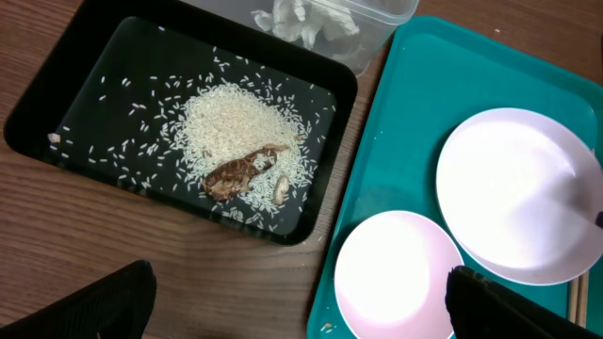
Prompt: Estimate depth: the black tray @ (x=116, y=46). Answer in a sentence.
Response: Seen from the camera, the black tray @ (x=116, y=46) lies at a depth of 31.2 centimeters.

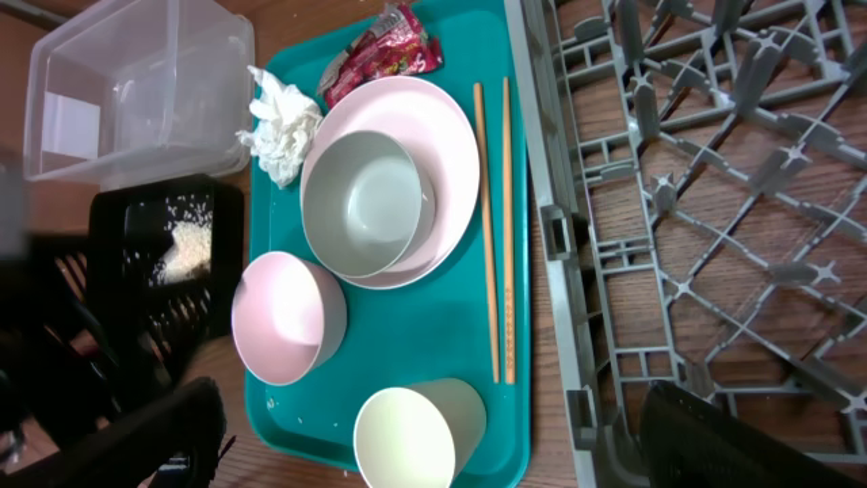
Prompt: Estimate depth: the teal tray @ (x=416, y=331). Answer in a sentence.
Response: Seen from the camera, the teal tray lies at a depth of 37.8 centimeters.

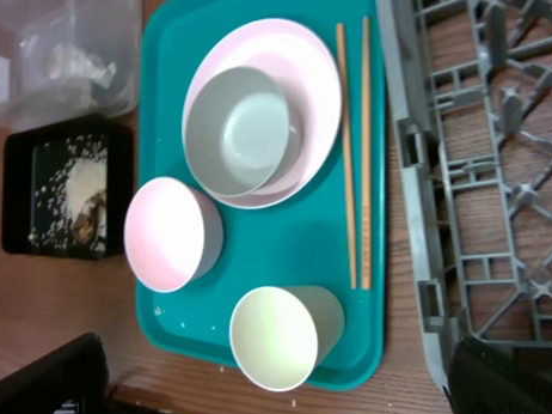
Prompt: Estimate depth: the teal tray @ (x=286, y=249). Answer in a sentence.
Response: Seen from the camera, the teal tray lies at a depth of 38.0 centimeters.

